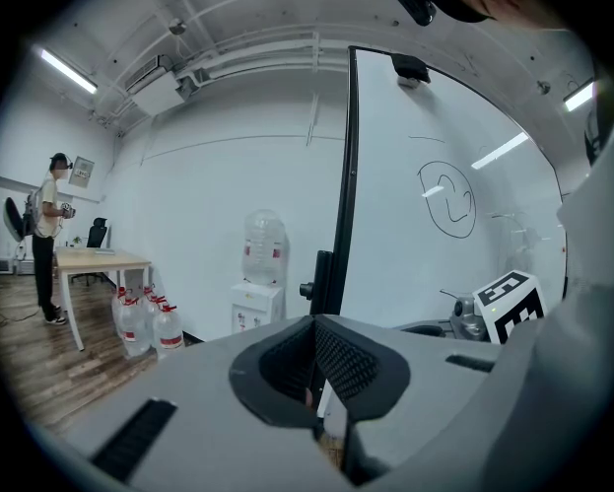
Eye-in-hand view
Euclidean the spot at pixel [260, 204]–the spot at pixel [206, 134] (inches):
49.5
real distance the spot at pixel [207, 174] to the spot at pixel [236, 246] (inches):
32.9
lens-to-spot at pixel [383, 144] distance (inches):
7.5
the spot at pixel [260, 204] depth (from camera) (inches):
44.9
viewer distance to the spot at pixel [322, 228] (inches):
42.1
